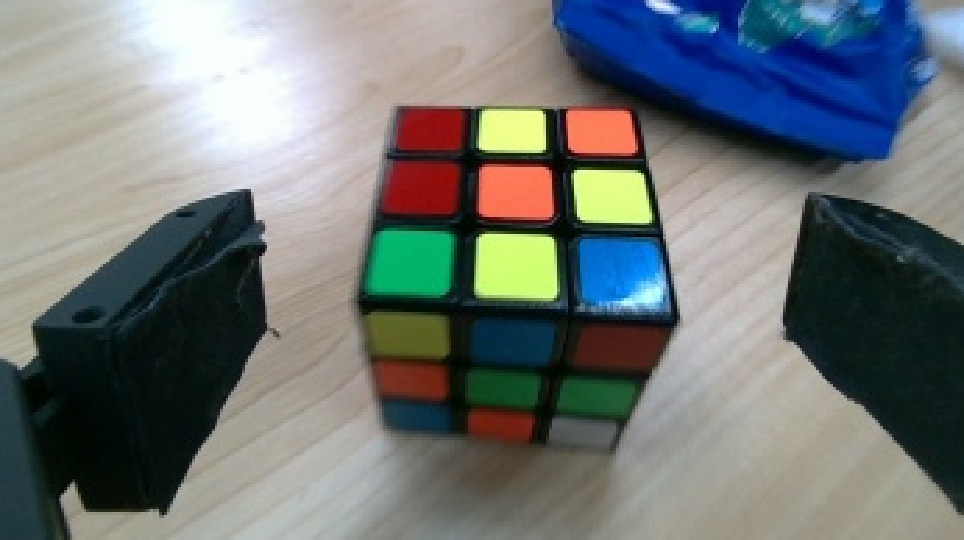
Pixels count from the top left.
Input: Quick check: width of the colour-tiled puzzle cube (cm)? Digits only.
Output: 5.2
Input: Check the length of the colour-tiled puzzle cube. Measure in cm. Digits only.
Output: 7.4
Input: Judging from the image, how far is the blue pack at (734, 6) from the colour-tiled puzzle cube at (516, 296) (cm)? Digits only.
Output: 17.1
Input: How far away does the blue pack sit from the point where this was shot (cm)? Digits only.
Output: 21.8
